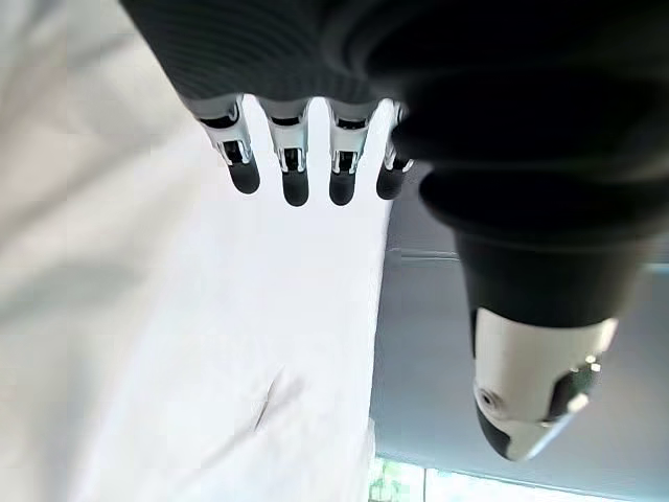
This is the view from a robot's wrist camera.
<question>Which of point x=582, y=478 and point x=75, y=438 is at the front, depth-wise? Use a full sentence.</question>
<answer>Of point x=582, y=478 and point x=75, y=438, the lower depth value goes to point x=75, y=438.</answer>
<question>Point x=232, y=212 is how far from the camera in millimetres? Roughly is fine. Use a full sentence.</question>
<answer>Point x=232, y=212 is at a depth of 261 millimetres.</answer>
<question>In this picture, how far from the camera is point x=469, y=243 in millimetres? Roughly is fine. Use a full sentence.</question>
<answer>Point x=469, y=243 appears at a camera distance of 68 millimetres.</answer>
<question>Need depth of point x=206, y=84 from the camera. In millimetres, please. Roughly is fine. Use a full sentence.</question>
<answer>The estimated depth of point x=206, y=84 from the camera is 79 millimetres.</answer>
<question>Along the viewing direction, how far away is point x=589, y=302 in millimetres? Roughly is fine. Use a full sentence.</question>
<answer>As far as I can tell, point x=589, y=302 is 62 millimetres from the camera.</answer>
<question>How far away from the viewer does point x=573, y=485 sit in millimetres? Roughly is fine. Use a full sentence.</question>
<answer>The distance from the camera to point x=573, y=485 is 1468 millimetres.</answer>
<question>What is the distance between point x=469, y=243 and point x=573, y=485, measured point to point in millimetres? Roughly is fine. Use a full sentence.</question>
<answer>The segment joining point x=469, y=243 and point x=573, y=485 has a length of 1996 millimetres.</answer>
